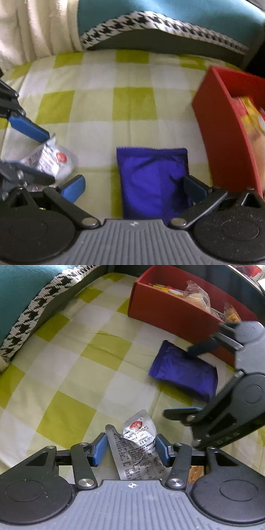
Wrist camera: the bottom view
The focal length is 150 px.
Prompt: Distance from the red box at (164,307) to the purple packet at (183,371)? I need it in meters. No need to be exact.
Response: 0.10 meters

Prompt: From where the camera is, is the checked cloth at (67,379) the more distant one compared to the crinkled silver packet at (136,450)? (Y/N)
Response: Y

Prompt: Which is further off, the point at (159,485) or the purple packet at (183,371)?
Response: The purple packet at (183,371)

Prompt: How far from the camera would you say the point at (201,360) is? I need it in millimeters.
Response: 214 millimeters

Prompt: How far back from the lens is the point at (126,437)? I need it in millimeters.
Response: 146 millimeters

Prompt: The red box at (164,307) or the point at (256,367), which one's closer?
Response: The point at (256,367)

